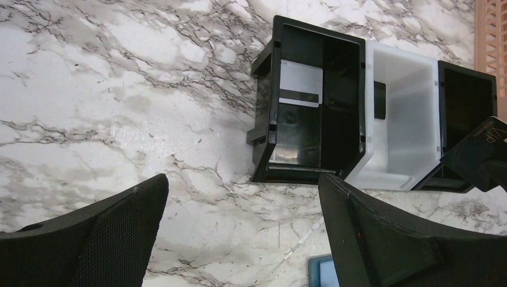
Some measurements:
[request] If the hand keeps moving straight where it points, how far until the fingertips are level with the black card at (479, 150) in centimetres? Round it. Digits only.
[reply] 8
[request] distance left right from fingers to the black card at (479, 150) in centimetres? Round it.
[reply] right: 23
